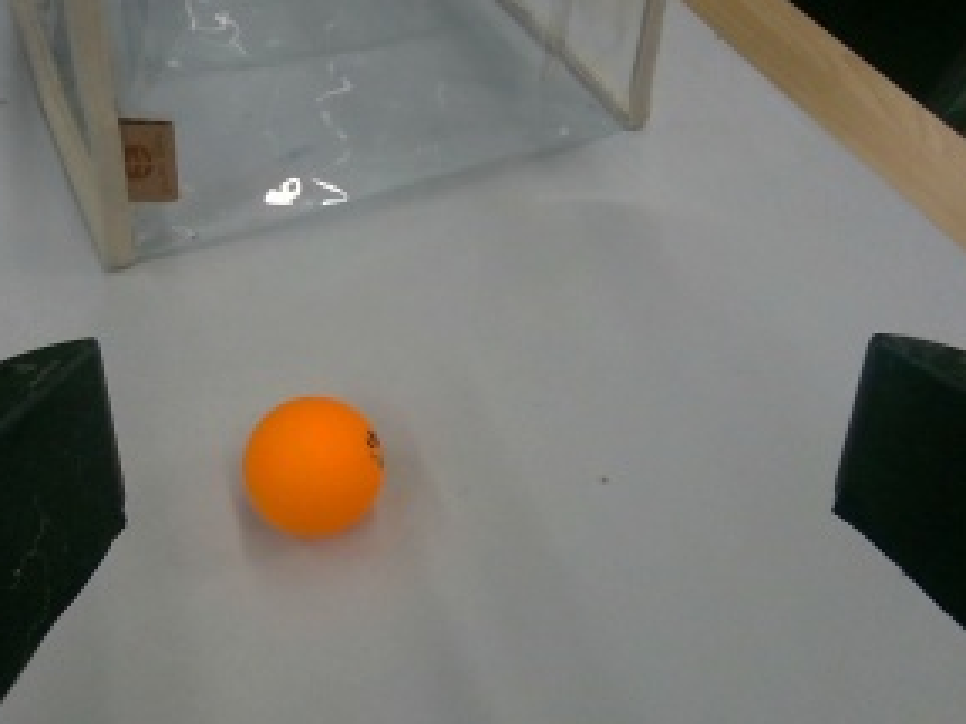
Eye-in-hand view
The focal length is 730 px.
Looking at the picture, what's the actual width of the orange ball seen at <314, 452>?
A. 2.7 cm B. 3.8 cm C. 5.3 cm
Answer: B. 3.8 cm
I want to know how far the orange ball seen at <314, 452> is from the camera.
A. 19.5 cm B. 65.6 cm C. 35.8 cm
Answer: A. 19.5 cm
